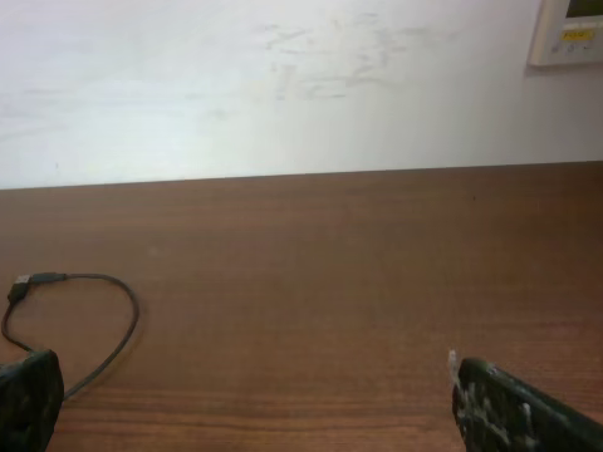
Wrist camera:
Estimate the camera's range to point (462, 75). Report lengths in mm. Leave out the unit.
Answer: 569
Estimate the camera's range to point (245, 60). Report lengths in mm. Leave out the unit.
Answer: 541
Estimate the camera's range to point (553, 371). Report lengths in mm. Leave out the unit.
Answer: 307
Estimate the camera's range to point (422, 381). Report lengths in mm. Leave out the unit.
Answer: 298
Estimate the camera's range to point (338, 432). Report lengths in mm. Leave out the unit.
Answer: 263
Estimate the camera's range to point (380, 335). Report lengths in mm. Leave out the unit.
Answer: 335
